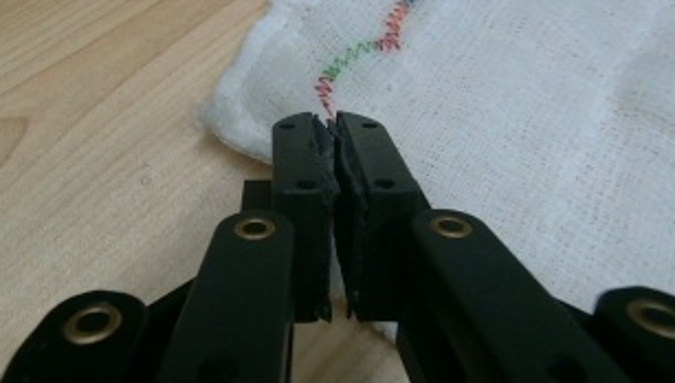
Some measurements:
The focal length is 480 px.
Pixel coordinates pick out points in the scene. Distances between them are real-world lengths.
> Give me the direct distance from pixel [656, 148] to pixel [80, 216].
14.7cm
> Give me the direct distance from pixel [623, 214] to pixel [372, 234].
7.8cm
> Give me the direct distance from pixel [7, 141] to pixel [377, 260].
9.5cm
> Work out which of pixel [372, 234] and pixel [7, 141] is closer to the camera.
pixel [372, 234]
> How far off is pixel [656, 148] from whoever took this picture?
13.3cm
